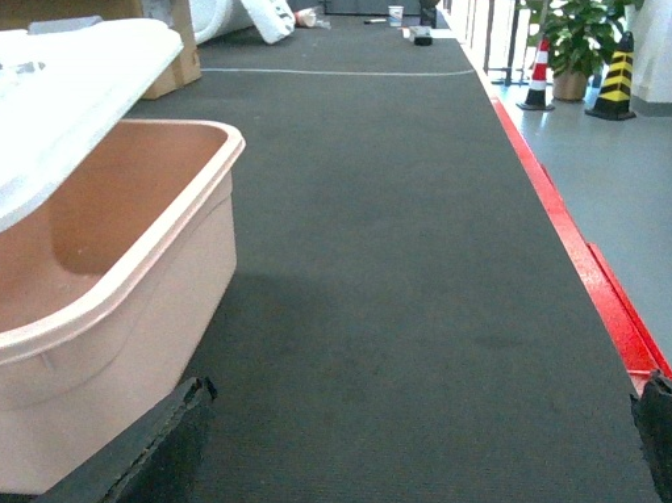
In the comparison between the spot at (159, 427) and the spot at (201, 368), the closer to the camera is the spot at (159, 427).
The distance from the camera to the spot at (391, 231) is 64cm.
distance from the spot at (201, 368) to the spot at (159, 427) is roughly 36cm
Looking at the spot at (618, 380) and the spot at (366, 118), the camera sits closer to the spot at (618, 380).
